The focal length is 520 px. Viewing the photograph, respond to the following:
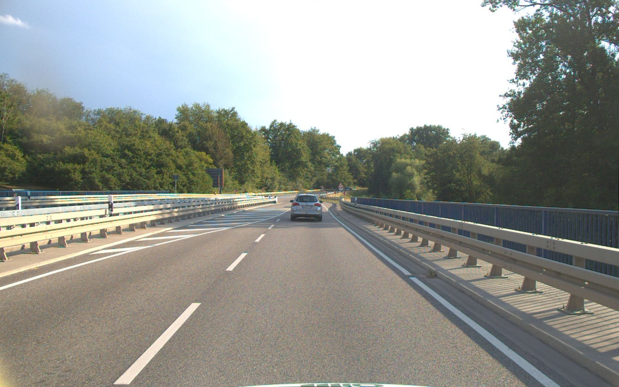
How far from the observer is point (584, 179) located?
44599 mm

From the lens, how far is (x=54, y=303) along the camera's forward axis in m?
7.05

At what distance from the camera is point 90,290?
26.4ft

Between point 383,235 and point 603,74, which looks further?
point 603,74

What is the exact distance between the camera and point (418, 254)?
1255 cm

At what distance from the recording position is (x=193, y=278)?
363 inches

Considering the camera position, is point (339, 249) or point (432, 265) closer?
point (432, 265)

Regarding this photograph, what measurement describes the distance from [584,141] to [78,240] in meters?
43.6

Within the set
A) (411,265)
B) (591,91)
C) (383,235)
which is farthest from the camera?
(591,91)

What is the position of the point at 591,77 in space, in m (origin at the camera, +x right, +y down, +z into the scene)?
(26.30, -10.19, 49.43)

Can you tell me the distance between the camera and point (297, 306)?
7.07 m

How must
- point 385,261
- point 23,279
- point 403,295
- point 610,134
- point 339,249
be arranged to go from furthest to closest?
1. point 610,134
2. point 339,249
3. point 385,261
4. point 23,279
5. point 403,295

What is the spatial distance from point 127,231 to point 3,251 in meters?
7.92

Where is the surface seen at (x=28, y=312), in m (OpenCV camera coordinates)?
(-3.55, 1.45, 6.46)

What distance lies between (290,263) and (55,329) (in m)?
6.06

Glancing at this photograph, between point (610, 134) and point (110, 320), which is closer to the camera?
point (110, 320)

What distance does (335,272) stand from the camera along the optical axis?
1020 centimetres

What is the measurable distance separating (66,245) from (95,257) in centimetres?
159

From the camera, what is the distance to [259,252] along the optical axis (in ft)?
44.1

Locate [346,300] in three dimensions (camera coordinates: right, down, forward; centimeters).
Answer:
(46, 150, 745)

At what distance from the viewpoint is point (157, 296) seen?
7.59 m

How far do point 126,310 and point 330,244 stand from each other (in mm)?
9678

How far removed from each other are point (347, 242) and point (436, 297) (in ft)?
30.2
